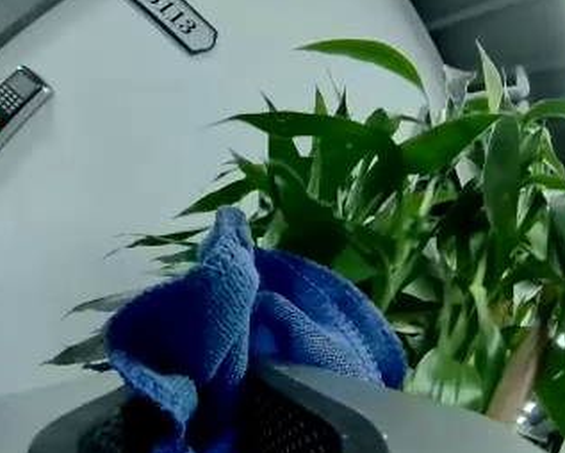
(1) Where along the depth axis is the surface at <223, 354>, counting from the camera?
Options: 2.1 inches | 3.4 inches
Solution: 3.4 inches
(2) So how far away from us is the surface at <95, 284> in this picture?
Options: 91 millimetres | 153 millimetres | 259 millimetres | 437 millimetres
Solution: 437 millimetres
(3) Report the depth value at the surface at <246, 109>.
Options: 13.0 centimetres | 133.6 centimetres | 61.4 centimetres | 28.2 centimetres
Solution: 61.4 centimetres
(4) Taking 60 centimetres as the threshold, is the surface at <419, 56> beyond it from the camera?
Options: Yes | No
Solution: Yes
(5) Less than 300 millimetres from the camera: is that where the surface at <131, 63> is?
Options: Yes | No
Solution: No
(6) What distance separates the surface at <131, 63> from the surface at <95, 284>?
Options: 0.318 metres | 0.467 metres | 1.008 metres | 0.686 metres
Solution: 0.467 metres
